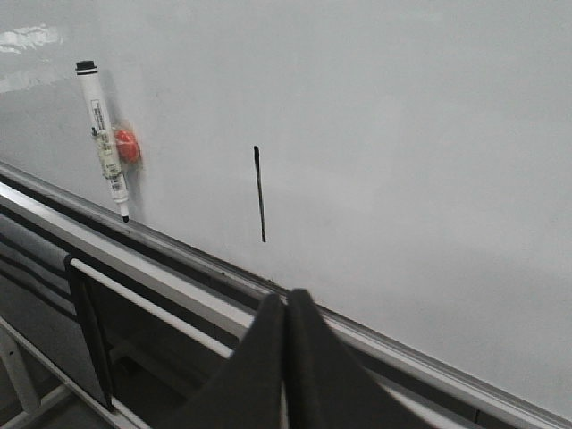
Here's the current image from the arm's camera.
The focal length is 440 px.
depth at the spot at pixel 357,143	24.0 cm
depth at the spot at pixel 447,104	20.3 cm
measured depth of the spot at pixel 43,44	39.3 cm
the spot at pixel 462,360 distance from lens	25.6 cm
